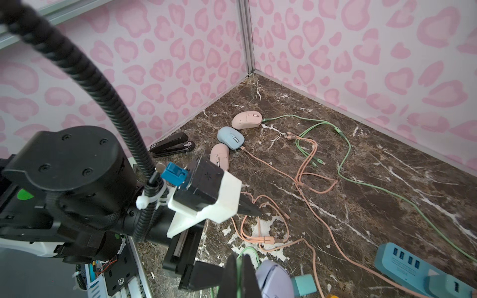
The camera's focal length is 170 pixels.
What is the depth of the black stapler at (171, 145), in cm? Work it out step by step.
True size ≈ 6.7 cm
Edge pixels: (170, 135), (173, 154)
Apparent size = √((173 - 170)² + (154 - 135)²) = 19 px
Depth = focal length × true size / apparent size = 170 × 6.7 / 19 = 59.9 cm
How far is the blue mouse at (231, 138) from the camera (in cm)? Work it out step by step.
True size ≈ 9.4 cm
Edge pixels: (219, 129), (241, 145)
Apparent size = √((241 - 219)² + (145 - 129)²) = 27 px
Depth = focal length × true size / apparent size = 170 × 9.4 / 27 = 59.2 cm
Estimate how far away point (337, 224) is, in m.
0.382
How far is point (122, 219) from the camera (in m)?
0.174
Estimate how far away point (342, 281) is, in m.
0.327
